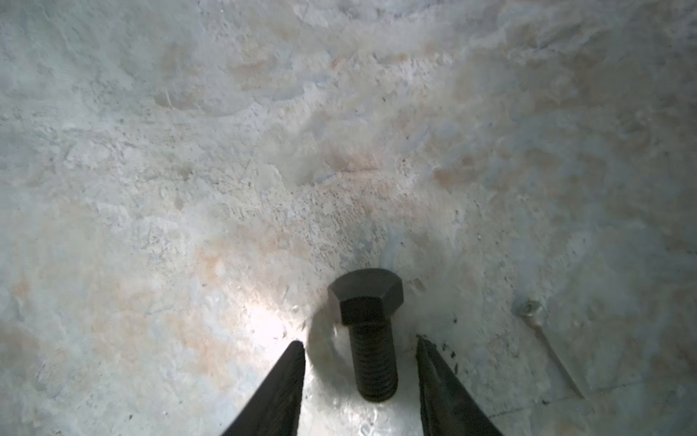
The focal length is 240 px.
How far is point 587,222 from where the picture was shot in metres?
0.092

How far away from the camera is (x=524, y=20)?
0.096m

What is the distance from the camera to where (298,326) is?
0.340 ft

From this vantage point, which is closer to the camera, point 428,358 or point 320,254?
point 428,358

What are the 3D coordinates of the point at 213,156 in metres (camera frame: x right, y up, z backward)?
(-0.062, 0.025, -0.109)

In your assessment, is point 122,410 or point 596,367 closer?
point 596,367

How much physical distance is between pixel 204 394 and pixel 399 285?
0.319ft

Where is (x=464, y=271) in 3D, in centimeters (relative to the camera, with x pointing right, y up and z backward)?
(4.4, -2.0, -9.7)

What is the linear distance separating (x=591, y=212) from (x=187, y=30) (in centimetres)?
18.5

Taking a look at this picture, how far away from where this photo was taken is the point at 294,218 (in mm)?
105

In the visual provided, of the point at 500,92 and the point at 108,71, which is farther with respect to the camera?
the point at 108,71

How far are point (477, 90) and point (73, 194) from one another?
0.619 feet

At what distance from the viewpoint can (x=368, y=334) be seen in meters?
0.085

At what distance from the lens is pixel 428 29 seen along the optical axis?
100 millimetres

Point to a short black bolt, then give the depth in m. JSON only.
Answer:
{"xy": [371, 332], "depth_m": 0.085}

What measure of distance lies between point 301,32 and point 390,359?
128mm

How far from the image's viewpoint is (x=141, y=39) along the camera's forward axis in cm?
11.5

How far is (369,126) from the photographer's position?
102 millimetres
